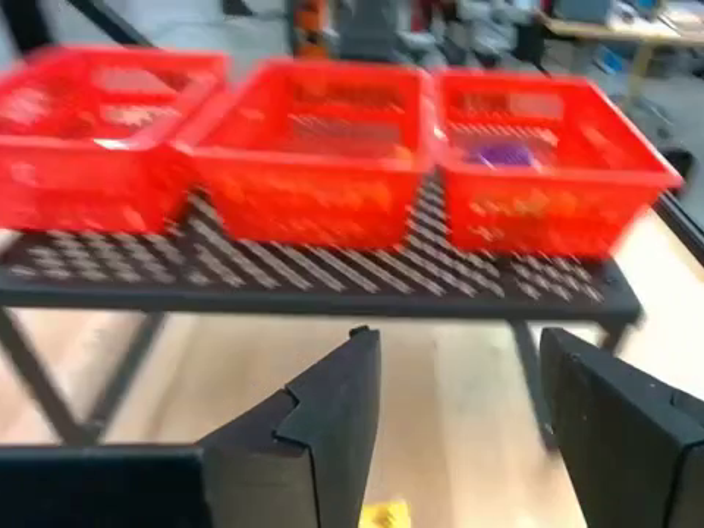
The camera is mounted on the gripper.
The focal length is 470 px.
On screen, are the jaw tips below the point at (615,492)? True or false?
false
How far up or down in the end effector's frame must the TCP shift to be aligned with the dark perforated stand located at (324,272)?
down: 3.0 cm
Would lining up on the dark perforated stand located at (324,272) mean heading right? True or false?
false
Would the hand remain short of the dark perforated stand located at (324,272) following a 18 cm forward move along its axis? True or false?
false
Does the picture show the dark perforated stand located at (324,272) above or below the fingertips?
above
